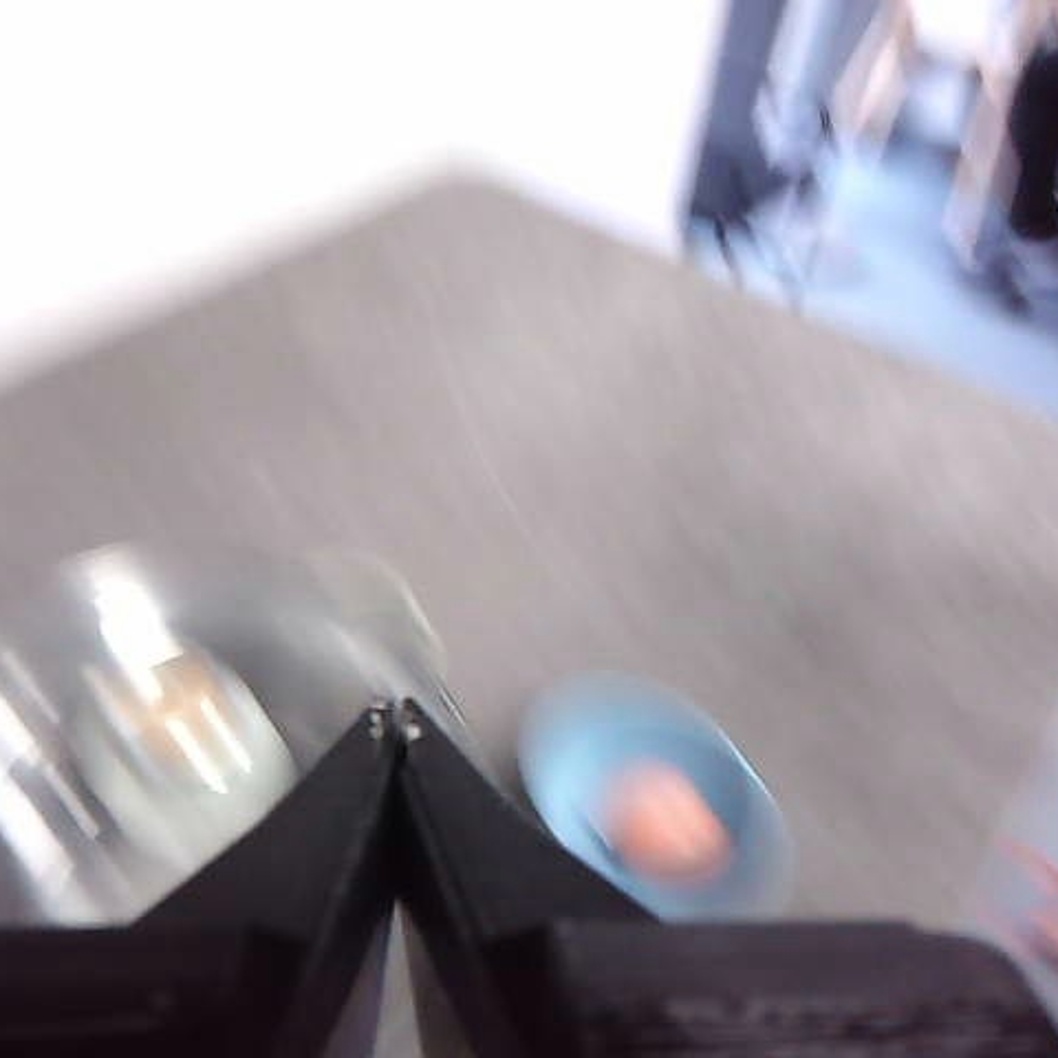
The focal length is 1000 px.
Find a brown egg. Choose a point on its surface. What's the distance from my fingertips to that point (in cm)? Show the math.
Where the fingertips would meet: at (392, 732), depth: about 13.3 cm
Brown egg: at (664, 827), depth: about 51.7 cm
Ahead = object depth - fingertip depth = 51.7 - 13.3 = 38.4 cm
Right of the fingertips: about 14.0 cm
Down from the fingertips: about 12.6 cm
Straight-line distance = sqrt(ahead^2 + right^2 + down^2) = sqrt(38.4^2 + 14.0^2 + 12.6^2) = 42.8 cm
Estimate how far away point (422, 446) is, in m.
0.757
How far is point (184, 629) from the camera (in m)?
0.484
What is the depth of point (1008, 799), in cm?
56.6
